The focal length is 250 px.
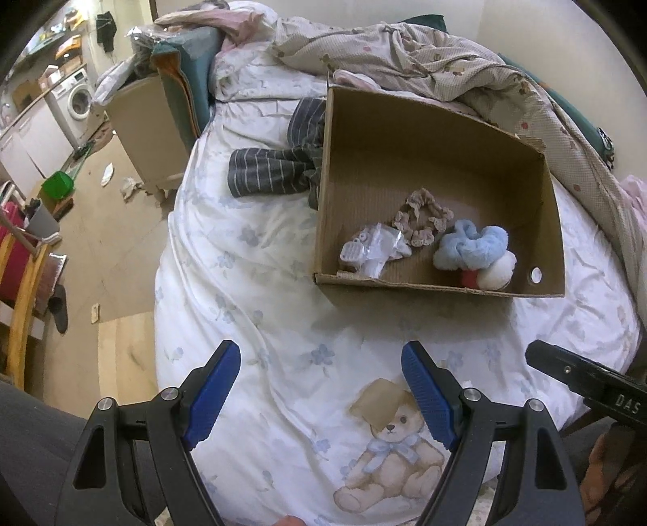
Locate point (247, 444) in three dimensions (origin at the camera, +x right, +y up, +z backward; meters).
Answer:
(-0.068, -0.155, -0.184)

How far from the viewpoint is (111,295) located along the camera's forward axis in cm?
72.6

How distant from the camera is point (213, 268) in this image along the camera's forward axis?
0.872 feet

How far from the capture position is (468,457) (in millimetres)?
44

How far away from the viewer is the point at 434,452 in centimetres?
18.4

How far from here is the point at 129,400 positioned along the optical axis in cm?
45.6

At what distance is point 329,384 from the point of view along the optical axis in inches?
8.55

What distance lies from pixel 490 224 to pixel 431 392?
0.31 meters

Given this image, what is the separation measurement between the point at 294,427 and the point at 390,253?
0.19m

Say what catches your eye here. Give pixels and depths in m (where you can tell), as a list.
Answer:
- green bin (59,186)
- littered floor (113,227): 0.873 m
- crumpled beige blanket (445,61)
- wooden cabinet (142,130): 0.557 m
- beige scrunchie (423,221): 0.284 m
- wooden rack (20,291)

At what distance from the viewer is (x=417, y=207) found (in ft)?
0.89

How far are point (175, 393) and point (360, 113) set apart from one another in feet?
0.92

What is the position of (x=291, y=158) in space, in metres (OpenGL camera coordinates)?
(-0.042, 0.166, -0.326)

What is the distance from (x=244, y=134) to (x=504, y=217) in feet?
1.50

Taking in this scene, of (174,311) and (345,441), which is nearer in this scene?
(345,441)

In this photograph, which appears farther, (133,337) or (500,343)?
(133,337)

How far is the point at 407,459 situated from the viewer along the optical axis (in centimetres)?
18.2

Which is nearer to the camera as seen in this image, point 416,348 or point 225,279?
point 416,348
